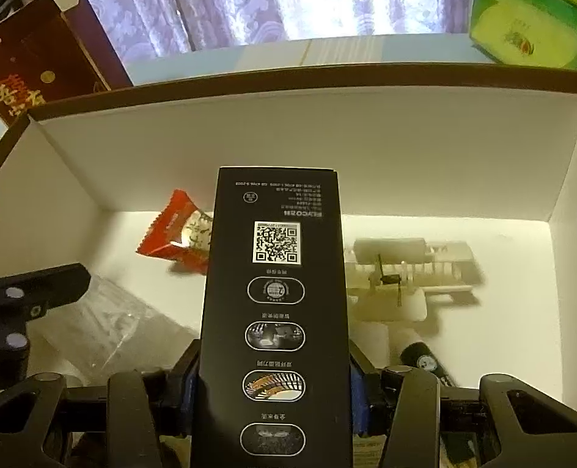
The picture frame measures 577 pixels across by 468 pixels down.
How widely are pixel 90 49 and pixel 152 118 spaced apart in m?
0.138

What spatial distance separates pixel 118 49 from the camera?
141.7 cm

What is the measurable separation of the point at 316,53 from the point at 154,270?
26.3 centimetres

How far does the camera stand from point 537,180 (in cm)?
23.2

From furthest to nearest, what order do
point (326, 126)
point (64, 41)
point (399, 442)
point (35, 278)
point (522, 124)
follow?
point (64, 41) → point (326, 126) → point (522, 124) → point (35, 278) → point (399, 442)

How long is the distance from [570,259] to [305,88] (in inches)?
6.62

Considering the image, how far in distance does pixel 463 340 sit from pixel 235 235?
160 mm

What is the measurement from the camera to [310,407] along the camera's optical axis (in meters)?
0.106

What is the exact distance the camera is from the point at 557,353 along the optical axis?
0.214 meters

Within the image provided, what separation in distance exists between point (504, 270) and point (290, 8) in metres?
1.226

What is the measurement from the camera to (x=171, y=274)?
0.302m

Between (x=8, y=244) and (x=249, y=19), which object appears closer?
(x=8, y=244)

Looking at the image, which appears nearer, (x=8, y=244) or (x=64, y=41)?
(x=8, y=244)

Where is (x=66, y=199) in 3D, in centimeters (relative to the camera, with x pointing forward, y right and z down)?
(31.1, -16.5, -2.6)

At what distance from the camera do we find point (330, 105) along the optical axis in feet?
0.729

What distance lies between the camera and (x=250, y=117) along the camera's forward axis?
23.9cm

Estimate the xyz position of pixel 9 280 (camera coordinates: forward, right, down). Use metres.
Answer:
(0.151, -0.106, 0.018)

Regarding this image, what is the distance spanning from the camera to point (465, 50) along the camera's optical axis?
15.11 inches

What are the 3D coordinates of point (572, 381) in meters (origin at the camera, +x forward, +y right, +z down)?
(0.190, 0.144, 0.073)

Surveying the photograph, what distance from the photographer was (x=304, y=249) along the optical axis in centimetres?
13.2

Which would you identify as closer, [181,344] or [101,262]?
[181,344]

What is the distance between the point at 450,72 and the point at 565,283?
0.434 feet

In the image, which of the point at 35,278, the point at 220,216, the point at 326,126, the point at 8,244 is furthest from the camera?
the point at 8,244
